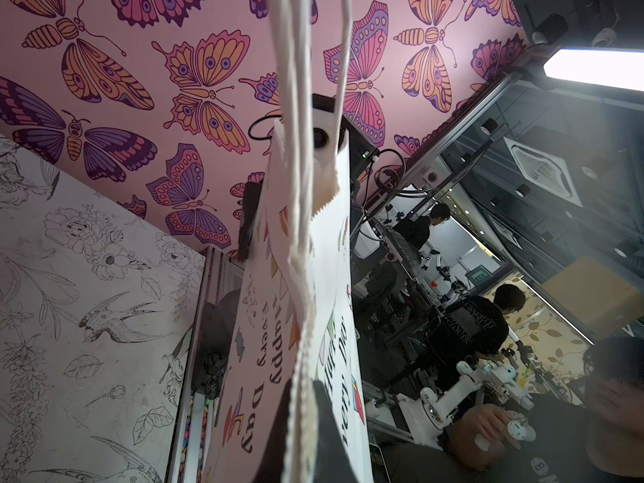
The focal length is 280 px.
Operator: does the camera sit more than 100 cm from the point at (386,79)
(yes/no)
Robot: No
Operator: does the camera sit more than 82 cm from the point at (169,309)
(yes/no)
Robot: No
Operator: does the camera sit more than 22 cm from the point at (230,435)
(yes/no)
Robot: No
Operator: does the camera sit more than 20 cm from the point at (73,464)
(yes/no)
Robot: Yes
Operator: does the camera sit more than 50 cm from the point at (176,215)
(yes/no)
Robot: Yes
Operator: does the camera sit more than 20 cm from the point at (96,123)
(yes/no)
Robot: Yes
